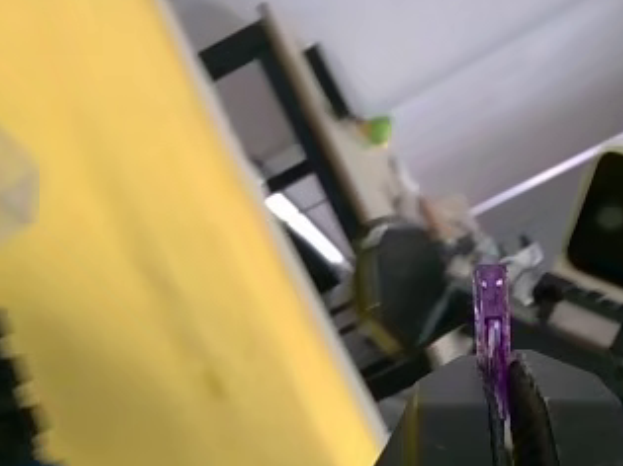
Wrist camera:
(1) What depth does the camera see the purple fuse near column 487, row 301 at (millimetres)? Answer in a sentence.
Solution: The purple fuse near column 487, row 301 sits 99 millimetres from the camera.
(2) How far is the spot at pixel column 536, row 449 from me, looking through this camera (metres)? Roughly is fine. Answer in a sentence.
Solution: Measured from the camera, the spot at pixel column 536, row 449 is 0.07 metres away.
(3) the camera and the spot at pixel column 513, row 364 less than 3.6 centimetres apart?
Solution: no
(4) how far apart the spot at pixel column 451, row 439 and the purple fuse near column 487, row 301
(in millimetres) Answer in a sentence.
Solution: The distance separating the spot at pixel column 451, row 439 and the purple fuse near column 487, row 301 is roughly 33 millimetres.
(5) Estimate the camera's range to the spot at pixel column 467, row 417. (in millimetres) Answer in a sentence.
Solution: From where the picture was taken, the spot at pixel column 467, row 417 is about 72 millimetres away.
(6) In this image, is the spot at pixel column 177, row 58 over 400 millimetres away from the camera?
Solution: yes
